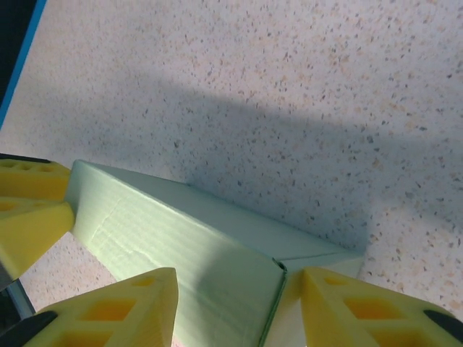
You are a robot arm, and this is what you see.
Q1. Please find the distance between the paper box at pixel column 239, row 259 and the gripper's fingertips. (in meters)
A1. 0.007 meters

